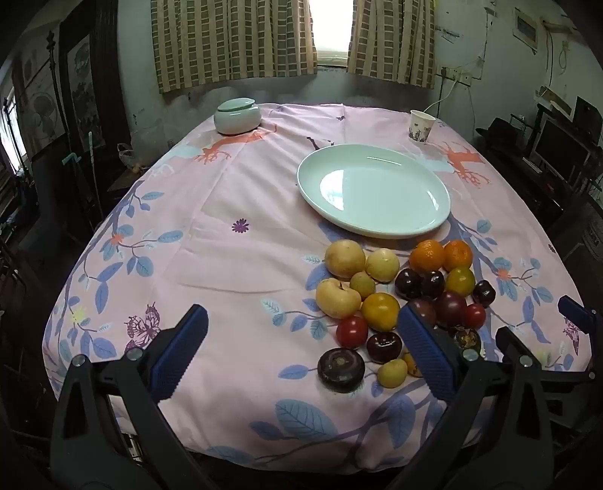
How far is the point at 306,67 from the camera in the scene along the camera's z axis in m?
0.945

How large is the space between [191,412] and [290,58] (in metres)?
1.264

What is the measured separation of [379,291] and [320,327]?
80mm

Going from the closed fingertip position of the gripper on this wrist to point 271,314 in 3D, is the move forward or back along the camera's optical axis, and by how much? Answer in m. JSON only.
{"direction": "forward", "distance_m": 0.097}

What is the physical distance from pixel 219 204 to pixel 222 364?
0.822 ft

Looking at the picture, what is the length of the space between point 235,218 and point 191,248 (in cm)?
7.9

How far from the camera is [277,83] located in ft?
3.480

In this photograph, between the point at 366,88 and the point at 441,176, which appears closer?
the point at 441,176

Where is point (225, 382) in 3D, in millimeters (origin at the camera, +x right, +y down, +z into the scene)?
(-68, 127, 169)

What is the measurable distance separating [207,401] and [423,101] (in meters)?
1.495

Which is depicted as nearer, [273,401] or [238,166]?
[273,401]

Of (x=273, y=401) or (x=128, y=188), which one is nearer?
(x=273, y=401)

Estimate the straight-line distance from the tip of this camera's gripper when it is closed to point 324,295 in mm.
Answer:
84

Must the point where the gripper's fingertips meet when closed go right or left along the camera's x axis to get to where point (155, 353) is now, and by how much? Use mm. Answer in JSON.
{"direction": "left", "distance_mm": 54}

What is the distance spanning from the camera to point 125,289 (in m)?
0.236

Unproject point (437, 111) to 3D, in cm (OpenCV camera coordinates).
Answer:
(79.4, -74.5, 103.2)

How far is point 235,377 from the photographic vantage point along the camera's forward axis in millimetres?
174

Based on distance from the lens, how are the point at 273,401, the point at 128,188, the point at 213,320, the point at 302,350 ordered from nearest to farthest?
1. the point at 273,401
2. the point at 302,350
3. the point at 213,320
4. the point at 128,188

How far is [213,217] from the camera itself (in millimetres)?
337

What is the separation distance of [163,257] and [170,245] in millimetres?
23

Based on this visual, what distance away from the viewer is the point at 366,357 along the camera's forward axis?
0.628 feet

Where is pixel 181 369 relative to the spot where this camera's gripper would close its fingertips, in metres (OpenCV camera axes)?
(-0.049, 0.019, -0.056)

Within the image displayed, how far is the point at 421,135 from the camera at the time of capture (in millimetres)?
514

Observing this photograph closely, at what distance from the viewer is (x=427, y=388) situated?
0.152 m

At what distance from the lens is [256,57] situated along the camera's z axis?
856mm

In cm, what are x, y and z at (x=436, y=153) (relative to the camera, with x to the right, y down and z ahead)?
(34.3, -21.8, 49.0)

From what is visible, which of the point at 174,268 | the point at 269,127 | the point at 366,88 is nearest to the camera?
the point at 174,268
